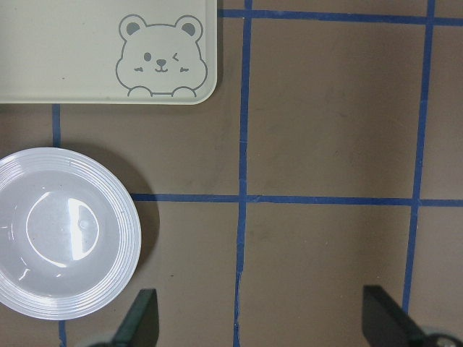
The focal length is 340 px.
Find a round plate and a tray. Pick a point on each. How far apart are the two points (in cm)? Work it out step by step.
Round plate: at (71, 235), depth ≈ 45.0 cm
Tray: at (82, 50), depth ≈ 42.3 cm
Gap in the image plane ≈ 23.9 cm
Depth gap = 45.0 - 42.3 = 2.7 cm
Total distance = √(gap in the image plane² + depth gap²) = √(23.9² + 2.7²) = 24.1 cm
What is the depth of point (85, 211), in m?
0.445
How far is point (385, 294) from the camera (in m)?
0.136
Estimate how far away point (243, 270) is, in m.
0.469
